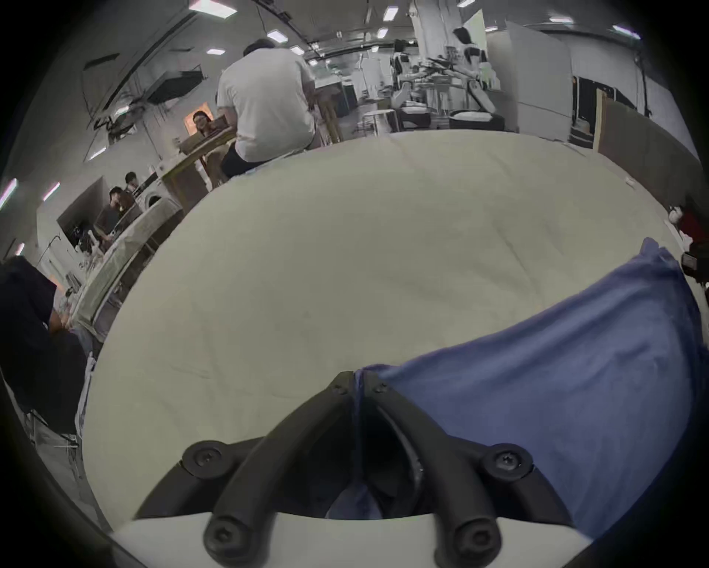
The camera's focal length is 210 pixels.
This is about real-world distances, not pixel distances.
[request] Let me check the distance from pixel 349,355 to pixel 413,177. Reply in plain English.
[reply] The distance is about 34 centimeters.
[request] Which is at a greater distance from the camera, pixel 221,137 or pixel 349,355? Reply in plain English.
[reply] Pixel 221,137, it's more distant.
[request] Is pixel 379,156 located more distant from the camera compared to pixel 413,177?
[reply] yes
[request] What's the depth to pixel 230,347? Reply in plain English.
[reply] Roughly 20 centimeters.
